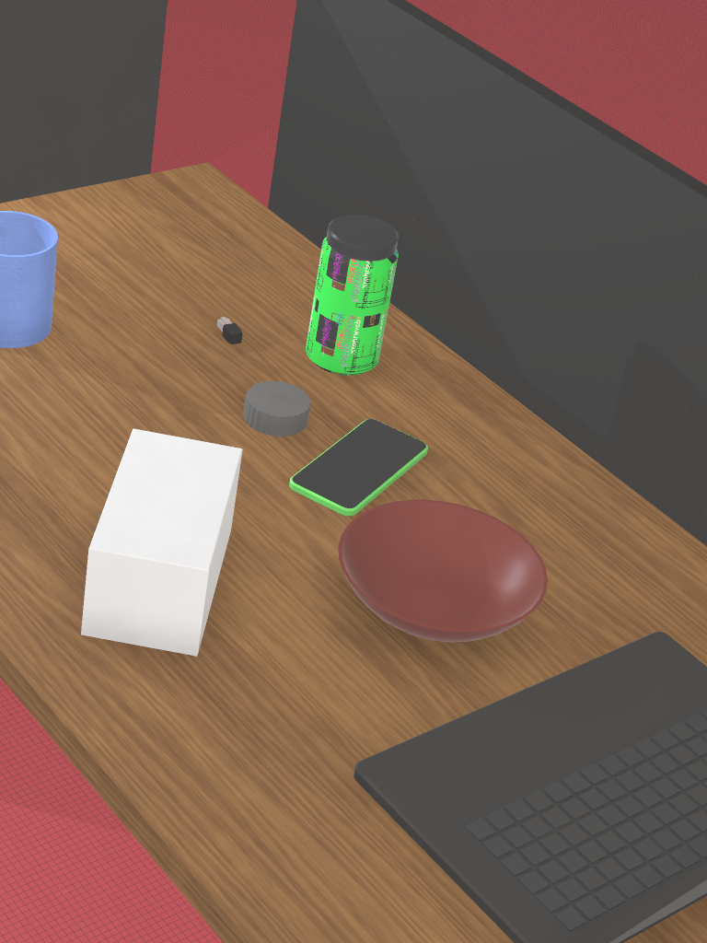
Say how far the plug near (230,331) is from the cap near (276,408). Use m.
Answer:
0.15 m or so.
Quick one: the box near (161,542) nearer the lens than the cap near (276,408)?
Answer:
Yes.
Depth reading at the plug near (230,331)? Use m.
Answer:
Maybe 1.87 m.
So how far away from us is the phone near (358,467) in this picture? Use m.
Answer:
I'd estimate 1.72 m.
Depth reading at the point at (525,741)? Use m.
Answer:
Estimated at 1.45 m.
I want to know how far the point at (580,45) is from the camera. Use m.
Answer:
Maybe 4.47 m.
For this image, determine the depth of the point at (94,450). Use m.
Answer:
Somewhere near 1.69 m.
